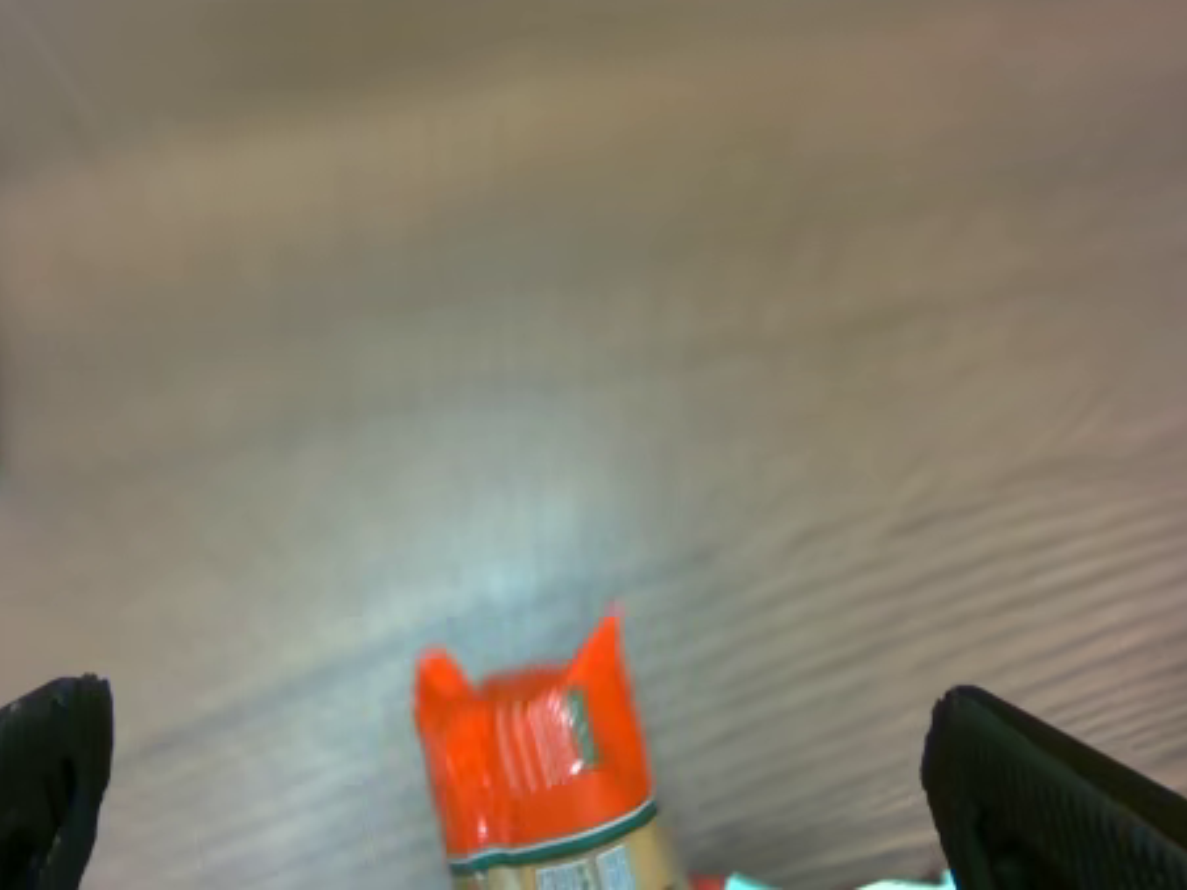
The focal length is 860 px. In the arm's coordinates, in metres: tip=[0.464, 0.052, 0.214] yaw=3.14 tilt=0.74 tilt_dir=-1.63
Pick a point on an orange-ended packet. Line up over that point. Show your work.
Orange-ended packet: at (534, 744)
Spot straight below the gripper: (497, 699)
Gap right in the image ≈ 0.011 m
Gap up in the image ≈ -0.012 m
Image right, in the arm's axes = (cos(yaw), sin(yaw)) = (cos(3.14), sin(3.14)) = (-1.000, 0.002)
Image up, in the arm's axes = (-sin(yaw), cos(yaw)) = (-0.002, -1.000)
Move = gap right × image right + gap up × image up = 0.011 × (-1.000, 0.002) + (-0.012) × (-0.002, -1.000) = (-0.011, 0.012) m
Goal = tip + move = (0.464, 0.052) + (-0.011, 0.012) = (0.453, 0.064) m
Length of the move = √((-0.011)² + 0.012²) = 0.016 m
Lined up to begin with (within 0.02 m)? 0.016 < 0.02, so yes
